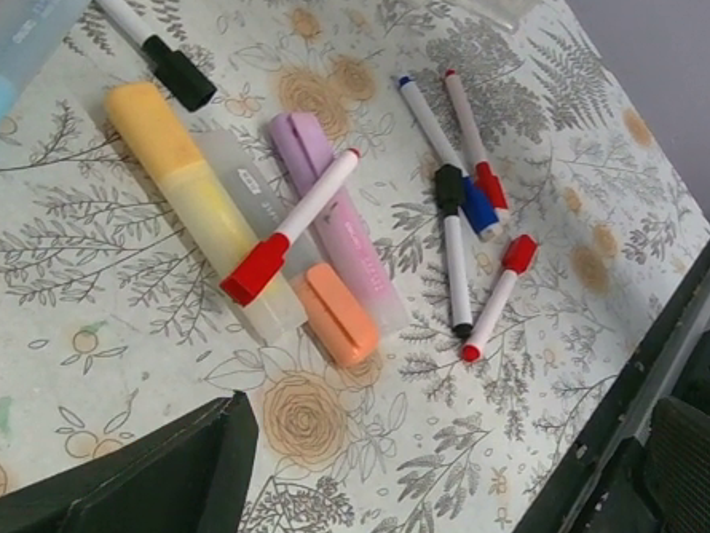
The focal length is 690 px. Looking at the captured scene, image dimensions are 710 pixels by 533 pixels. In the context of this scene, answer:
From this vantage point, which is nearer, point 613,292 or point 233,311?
point 233,311

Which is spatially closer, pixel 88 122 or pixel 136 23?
pixel 88 122

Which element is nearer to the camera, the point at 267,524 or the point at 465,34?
the point at 267,524

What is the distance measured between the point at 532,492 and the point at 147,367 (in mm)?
201

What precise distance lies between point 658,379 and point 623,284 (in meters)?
0.073

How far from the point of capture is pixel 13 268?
0.833ft

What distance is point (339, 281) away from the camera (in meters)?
0.309

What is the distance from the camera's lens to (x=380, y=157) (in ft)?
1.273

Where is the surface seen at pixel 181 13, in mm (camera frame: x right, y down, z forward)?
(-81, -120, 352)

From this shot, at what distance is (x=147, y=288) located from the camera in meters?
0.277

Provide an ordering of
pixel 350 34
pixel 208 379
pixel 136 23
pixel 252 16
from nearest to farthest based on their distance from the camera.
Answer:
pixel 208 379, pixel 136 23, pixel 252 16, pixel 350 34

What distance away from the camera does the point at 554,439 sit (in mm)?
367

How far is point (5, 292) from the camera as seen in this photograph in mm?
248

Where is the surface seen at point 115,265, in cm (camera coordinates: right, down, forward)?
(-8.8, 0.0, 27.4)

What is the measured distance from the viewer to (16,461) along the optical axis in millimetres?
226

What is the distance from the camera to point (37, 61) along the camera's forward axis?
0.283 metres

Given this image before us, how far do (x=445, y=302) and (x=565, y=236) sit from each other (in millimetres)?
141

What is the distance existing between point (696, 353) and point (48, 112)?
439mm

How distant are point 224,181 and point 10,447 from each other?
5.17 inches

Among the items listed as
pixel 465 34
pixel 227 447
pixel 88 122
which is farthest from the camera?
pixel 465 34

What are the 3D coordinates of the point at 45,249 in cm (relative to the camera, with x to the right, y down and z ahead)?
(-10.8, -0.5, 26.3)

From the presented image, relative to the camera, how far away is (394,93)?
42.1 cm
